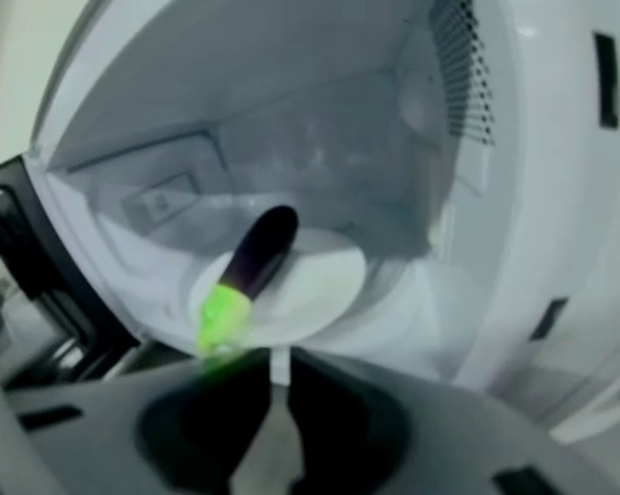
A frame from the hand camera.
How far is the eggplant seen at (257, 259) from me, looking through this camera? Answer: Roughly 6.7 inches.
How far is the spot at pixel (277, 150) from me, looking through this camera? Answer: Roughly 12.0 inches.
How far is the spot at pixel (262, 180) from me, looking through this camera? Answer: Roughly 13.5 inches.
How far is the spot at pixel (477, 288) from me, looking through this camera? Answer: Roughly 3.1 inches.
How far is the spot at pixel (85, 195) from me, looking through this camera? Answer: Roughly 5.1 inches.
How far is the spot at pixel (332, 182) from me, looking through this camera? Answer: Roughly 12.3 inches.
